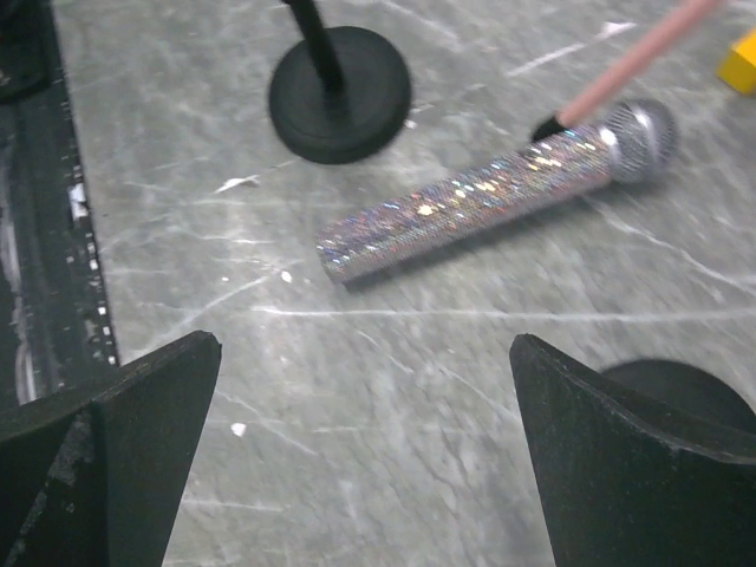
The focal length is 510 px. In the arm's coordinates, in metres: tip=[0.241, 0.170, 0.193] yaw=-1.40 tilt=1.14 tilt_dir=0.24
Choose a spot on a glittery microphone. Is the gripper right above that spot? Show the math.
Glittery microphone: at (496, 195)
Spot straight below the gripper: (418, 386)
Error right in the picture ~ 0.054 m
Error up in the picture ~ 0.112 m
Picture right, in the arm's axes = (cos(yaw), sin(yaw)) = (cos(-1.40), sin(-1.40)) = (0.170, -0.985)
Picture up, in the arm's axes = (-sin(yaw), cos(yaw)) = (0.985, 0.170)
Move = error right * picture right + error up * picture up = 0.054 * (0.170, -0.985) + 0.112 * (0.985, 0.170) = (0.119, -0.034) m
Target = tip + move = (0.241, 0.170) + (0.119, -0.034) = (0.360, 0.136) m
Length of the move = sqrt(0.119**2 + (-0.034)**2) = 0.124 m
Lined up (within 0.02 m)? 0.124 >= 0.02, so no
